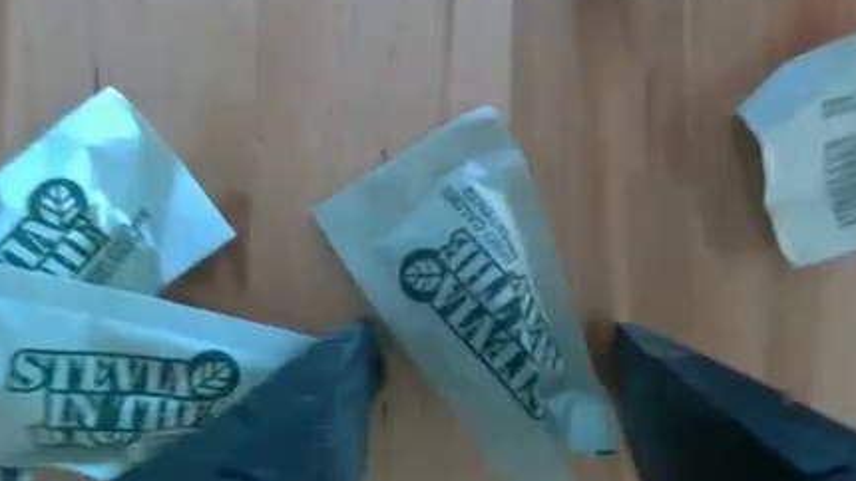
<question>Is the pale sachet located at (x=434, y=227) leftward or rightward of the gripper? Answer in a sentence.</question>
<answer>With respect to the fingers, the pale sachet located at (x=434, y=227) is located on the left.</answer>
